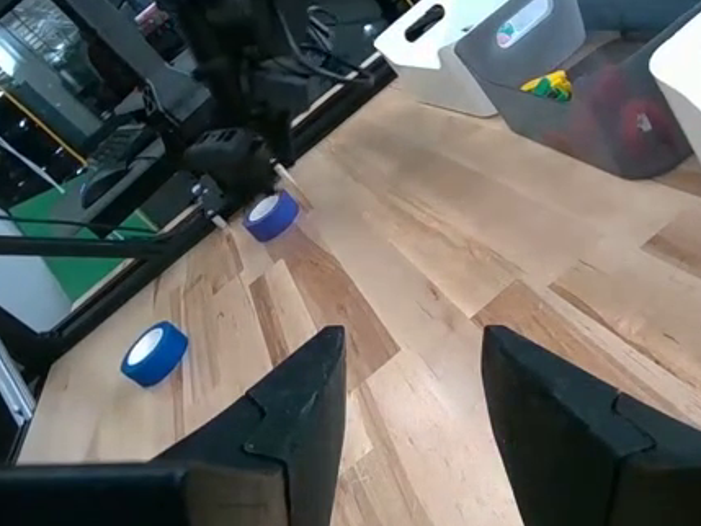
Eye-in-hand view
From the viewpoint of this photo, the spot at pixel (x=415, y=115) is 586 mm away.
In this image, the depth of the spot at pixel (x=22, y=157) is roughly 3444 mm.
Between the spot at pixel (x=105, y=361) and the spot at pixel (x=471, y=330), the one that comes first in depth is the spot at pixel (x=471, y=330).
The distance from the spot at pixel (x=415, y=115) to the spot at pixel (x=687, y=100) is 385 mm.
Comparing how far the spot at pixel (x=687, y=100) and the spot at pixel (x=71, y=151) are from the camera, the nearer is the spot at pixel (x=687, y=100).
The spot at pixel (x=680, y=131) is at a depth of 279 mm.
